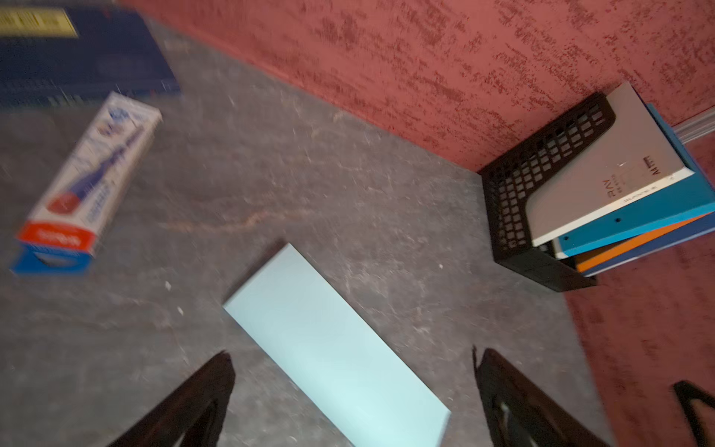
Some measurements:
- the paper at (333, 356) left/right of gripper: left
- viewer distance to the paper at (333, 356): 12.3 in
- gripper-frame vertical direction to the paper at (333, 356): down
